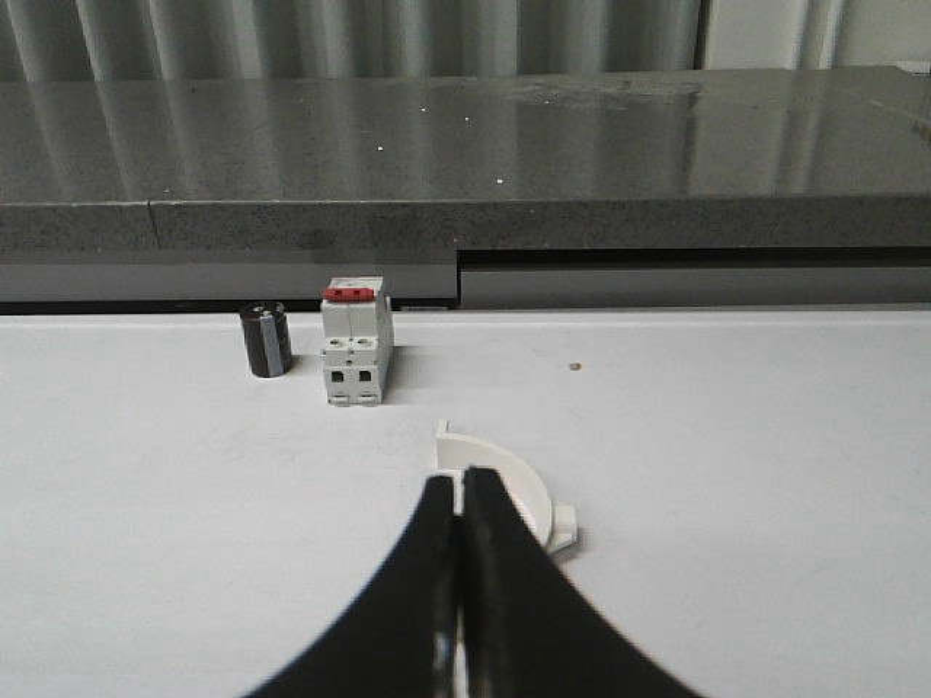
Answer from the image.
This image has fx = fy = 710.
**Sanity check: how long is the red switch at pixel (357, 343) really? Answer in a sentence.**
A ruler laid along the red switch at pixel (357, 343) would read about 3.3 inches.

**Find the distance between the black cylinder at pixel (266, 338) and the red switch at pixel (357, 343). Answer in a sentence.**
The distance from the black cylinder at pixel (266, 338) to the red switch at pixel (357, 343) is 2.9 inches.

